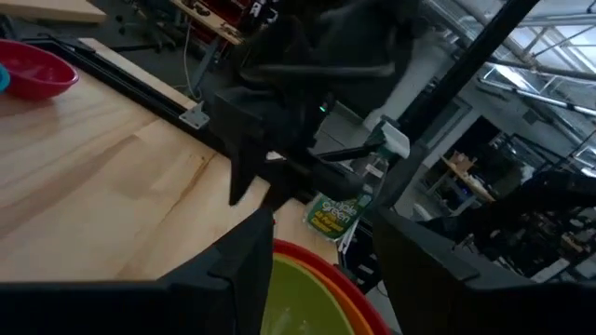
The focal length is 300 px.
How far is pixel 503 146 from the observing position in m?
4.516

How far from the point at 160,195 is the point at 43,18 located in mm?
532

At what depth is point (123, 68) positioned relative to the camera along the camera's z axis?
729 mm

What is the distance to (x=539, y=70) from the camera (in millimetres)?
3734

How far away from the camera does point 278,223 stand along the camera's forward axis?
2.012 ft

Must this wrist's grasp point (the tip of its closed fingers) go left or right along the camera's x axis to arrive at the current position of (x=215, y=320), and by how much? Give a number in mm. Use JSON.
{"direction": "left", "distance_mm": 24}

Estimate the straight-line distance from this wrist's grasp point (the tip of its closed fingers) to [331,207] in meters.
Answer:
0.534

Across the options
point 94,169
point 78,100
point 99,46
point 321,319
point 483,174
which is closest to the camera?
point 321,319

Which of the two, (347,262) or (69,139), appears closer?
(69,139)

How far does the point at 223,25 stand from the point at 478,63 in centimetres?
241.8

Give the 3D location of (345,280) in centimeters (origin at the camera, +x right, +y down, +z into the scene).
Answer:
(5.9, 14.5, 39.4)

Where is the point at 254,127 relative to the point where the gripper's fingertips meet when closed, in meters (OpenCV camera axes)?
(-0.043, -0.050, 0.109)

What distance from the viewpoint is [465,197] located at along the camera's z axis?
4.649m

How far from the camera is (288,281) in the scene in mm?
348

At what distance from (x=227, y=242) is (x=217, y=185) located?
53.4 cm

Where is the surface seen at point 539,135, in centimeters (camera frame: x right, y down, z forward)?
(350.9, -51.1, 436.9)

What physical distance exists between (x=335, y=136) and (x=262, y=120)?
4410 mm

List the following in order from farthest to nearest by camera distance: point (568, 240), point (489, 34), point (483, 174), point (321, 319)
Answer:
point (483, 174)
point (568, 240)
point (489, 34)
point (321, 319)

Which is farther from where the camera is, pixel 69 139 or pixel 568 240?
pixel 568 240

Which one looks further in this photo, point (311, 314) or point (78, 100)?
point (78, 100)

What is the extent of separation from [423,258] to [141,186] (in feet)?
1.587

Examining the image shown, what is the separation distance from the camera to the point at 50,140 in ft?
1.415

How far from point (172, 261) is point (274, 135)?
0.260 m

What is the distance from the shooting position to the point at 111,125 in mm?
543

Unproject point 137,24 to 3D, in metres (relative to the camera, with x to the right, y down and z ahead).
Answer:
(-1.932, -1.730, 3.546)

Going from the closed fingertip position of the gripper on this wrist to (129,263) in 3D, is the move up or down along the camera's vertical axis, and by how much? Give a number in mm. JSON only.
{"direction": "down", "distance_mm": 93}

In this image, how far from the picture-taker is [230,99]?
22.5cm
